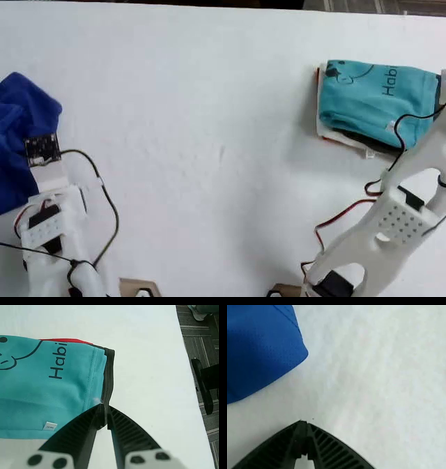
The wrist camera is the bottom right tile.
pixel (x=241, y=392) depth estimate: 13.2cm.
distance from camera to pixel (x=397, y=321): 14.0cm.
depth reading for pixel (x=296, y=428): 12.2cm.
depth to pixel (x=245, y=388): 13.0cm.
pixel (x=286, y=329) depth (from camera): 12.1cm.
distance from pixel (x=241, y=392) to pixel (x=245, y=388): 0.5cm.
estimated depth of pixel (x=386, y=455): 13.2cm.
